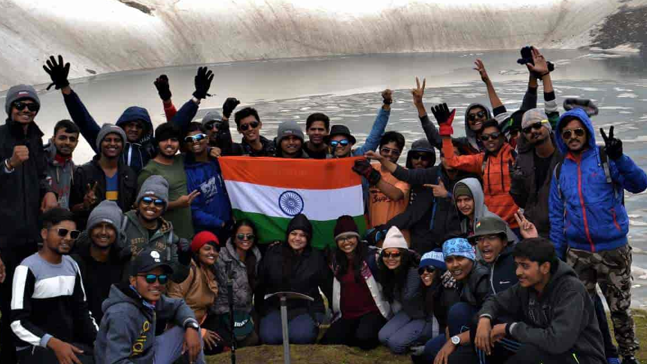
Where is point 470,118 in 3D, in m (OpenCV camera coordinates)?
(1.50, -0.65, 8.22)

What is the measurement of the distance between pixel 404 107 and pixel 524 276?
20.9 metres

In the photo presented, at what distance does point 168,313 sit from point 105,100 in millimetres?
24449

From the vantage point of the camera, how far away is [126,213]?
6.42m

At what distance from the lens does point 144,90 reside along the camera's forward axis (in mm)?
32382

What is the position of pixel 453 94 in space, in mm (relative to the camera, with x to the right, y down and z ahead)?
(4528, -3048, 28171)

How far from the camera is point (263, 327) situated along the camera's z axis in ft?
23.3

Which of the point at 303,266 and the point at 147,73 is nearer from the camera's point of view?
the point at 303,266

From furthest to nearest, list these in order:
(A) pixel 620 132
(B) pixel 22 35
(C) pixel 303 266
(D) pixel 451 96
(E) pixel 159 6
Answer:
(E) pixel 159 6, (B) pixel 22 35, (D) pixel 451 96, (A) pixel 620 132, (C) pixel 303 266

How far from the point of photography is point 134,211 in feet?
20.7

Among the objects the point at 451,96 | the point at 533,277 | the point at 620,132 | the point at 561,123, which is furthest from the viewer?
the point at 451,96

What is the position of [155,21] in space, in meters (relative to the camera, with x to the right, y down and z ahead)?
(-9.68, -9.32, 48.01)

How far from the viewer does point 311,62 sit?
4591 cm

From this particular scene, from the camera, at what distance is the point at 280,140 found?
323 inches

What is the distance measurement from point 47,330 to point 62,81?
277 centimetres

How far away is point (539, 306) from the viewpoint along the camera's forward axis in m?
5.00

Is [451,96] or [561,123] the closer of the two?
[561,123]

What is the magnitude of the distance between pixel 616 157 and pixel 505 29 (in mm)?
49968

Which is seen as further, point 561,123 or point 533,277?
point 561,123

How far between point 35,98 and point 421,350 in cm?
344

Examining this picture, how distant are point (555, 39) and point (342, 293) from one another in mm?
48636

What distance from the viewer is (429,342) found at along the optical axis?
6165 mm

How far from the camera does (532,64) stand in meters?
7.35
